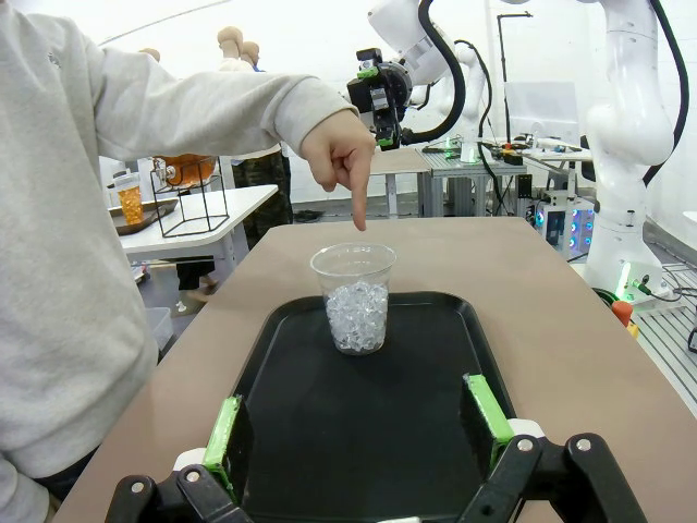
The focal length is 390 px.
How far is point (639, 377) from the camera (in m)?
0.346
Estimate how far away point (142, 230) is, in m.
1.008
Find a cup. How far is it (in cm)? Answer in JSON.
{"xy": [352, 294], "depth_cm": 40.1}
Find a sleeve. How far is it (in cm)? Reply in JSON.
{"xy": [150, 113], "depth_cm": 40.5}
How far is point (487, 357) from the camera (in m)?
0.398
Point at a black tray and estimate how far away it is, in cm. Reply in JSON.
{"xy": [362, 441], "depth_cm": 32.4}
